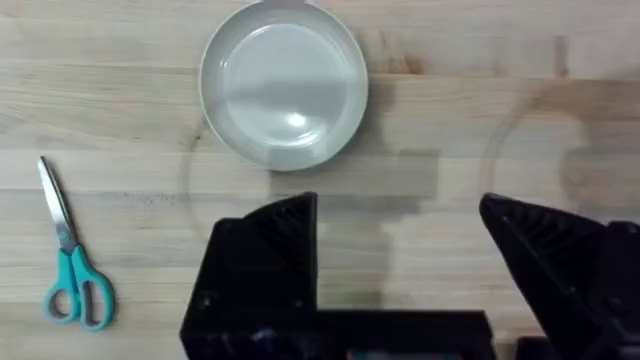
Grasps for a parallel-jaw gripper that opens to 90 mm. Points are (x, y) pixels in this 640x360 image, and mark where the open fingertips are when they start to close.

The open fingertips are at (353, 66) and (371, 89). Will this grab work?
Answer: No

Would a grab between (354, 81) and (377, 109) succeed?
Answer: No

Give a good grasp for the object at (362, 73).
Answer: [[348, 75], [374, 69]]

